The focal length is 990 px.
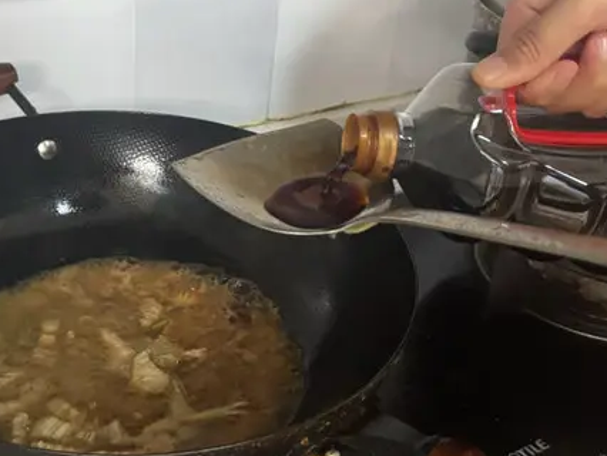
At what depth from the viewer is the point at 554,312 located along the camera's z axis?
0.88 m

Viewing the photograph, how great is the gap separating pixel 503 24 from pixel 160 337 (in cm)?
35

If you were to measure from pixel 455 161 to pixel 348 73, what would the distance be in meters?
0.37

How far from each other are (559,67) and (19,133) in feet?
1.43

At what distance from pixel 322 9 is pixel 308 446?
0.57m

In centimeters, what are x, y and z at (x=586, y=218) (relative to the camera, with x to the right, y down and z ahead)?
(21, -1, 74)

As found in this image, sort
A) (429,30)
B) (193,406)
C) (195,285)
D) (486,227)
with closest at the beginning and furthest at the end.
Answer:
1. (486,227)
2. (193,406)
3. (195,285)
4. (429,30)

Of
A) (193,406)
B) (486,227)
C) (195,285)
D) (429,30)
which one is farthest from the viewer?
(429,30)

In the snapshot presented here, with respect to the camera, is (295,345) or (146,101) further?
(146,101)

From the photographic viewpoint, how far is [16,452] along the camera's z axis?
474 millimetres

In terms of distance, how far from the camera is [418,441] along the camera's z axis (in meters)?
0.58

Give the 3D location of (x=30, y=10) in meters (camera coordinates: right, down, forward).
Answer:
(-0.23, -0.19, 0.82)

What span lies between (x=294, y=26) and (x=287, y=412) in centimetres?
44

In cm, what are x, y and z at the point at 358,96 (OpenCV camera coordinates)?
(6, -15, 109)

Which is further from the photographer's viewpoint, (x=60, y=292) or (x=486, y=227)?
(x=60, y=292)

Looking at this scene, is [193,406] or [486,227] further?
[193,406]

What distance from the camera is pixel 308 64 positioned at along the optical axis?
3.37ft

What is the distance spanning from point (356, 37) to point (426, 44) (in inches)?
4.2

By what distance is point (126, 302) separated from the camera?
788mm

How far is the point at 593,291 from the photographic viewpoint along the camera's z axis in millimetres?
877

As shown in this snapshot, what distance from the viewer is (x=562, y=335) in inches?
33.8

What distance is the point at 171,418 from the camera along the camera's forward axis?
0.67 meters

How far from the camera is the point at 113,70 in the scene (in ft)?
2.96
